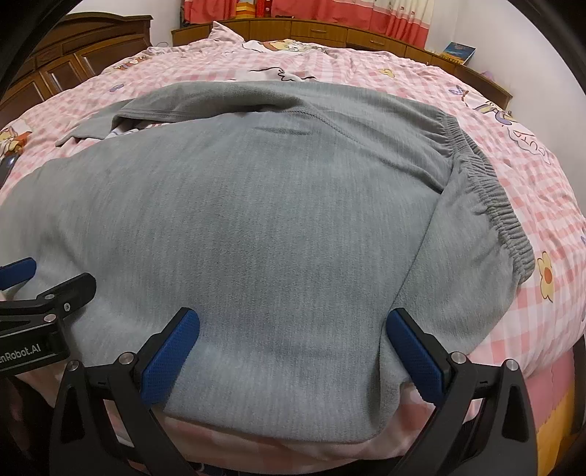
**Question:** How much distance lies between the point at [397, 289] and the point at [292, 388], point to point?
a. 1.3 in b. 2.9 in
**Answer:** b.

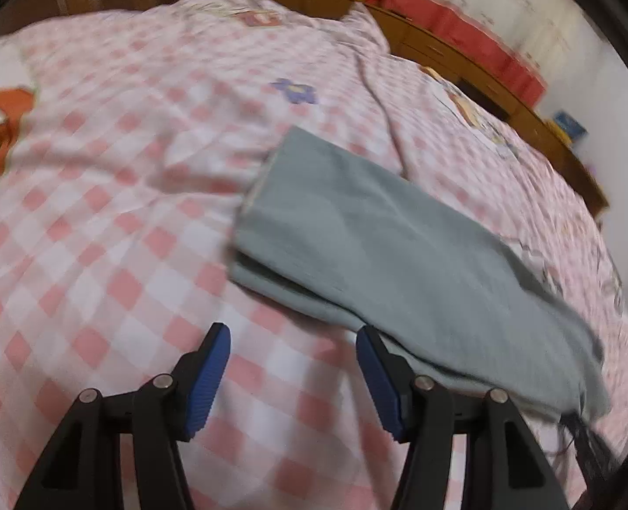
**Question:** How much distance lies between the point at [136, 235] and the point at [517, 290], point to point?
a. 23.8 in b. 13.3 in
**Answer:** b.

